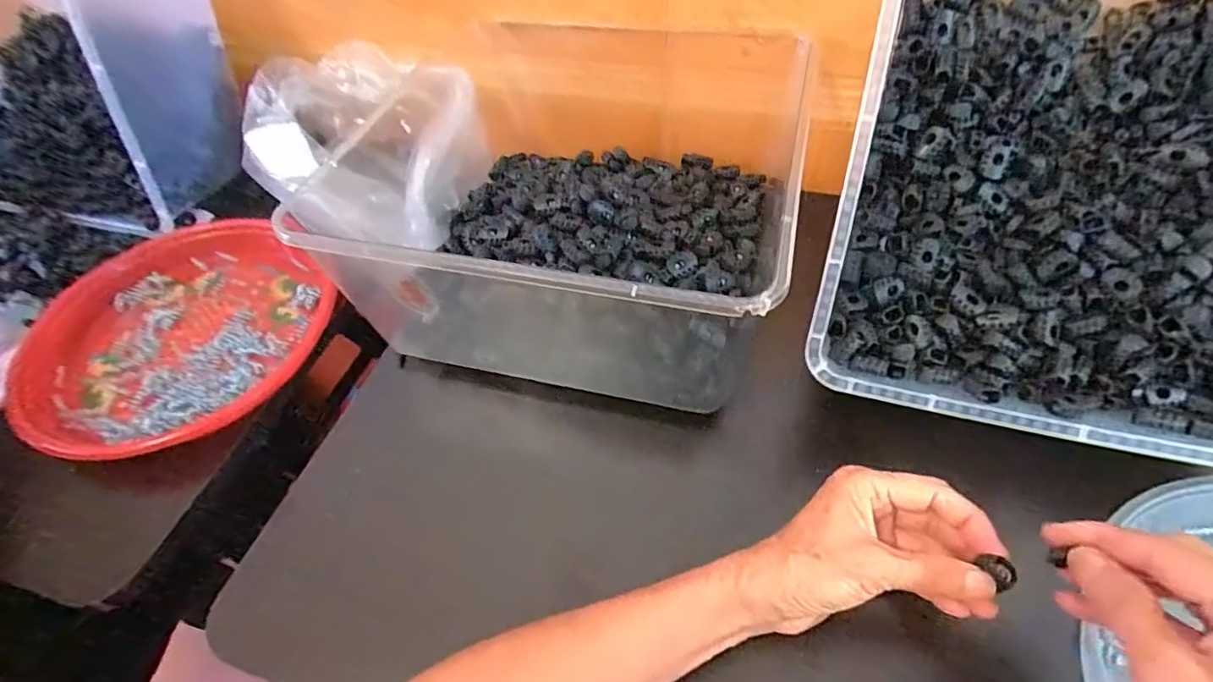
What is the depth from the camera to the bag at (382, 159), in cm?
55.5
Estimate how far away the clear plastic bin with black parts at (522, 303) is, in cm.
47.7
